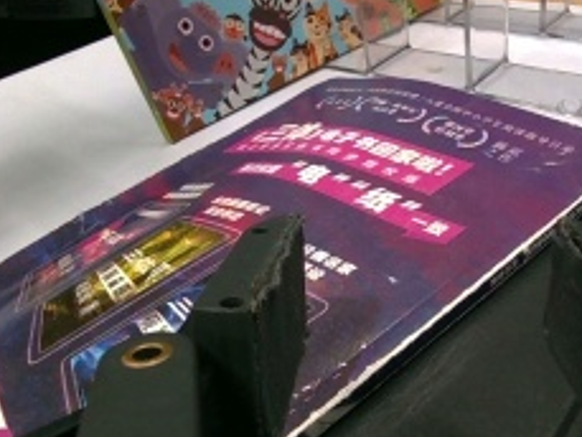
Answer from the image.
What depth would a depth sensor at the camera report for the spot at pixel (90, 252)?
(A) 122 mm
(B) 67 mm
(C) 221 mm
Answer: C
Is the spot at pixel (570, 351) nearer the camera than the spot at pixel (499, 181), or is it the reverse?
(A) the spot at pixel (499, 181)
(B) the spot at pixel (570, 351)
Answer: B
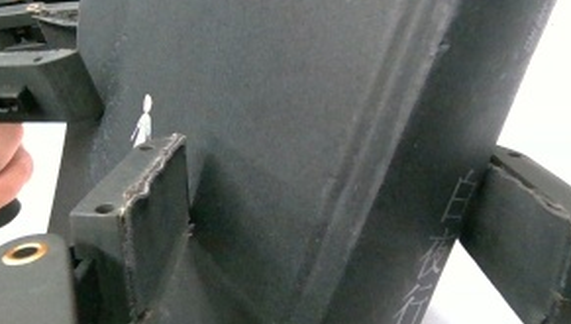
What depth would a depth sensor at the camera report for the spot at pixel (307, 205)?
(A) 48 mm
(B) 114 mm
(C) 74 mm
(D) 176 mm
Answer: C
Is the spot at pixel (26, 81) nearer the camera than the spot at pixel (228, 55), or is it the reverse?
(A) the spot at pixel (228, 55)
(B) the spot at pixel (26, 81)
Answer: A
